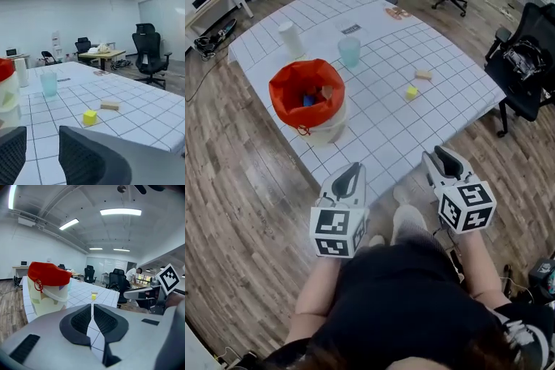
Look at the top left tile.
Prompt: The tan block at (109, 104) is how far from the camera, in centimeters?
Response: 45.5 centimeters.

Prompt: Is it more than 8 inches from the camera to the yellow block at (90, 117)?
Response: Yes.

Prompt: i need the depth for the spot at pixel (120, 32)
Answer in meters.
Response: 4.823 meters.

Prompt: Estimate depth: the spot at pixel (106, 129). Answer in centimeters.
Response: 36.2 centimeters.

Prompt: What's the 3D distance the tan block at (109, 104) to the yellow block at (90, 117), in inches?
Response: 4.3 inches.

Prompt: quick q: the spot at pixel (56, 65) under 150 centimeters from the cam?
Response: Yes.

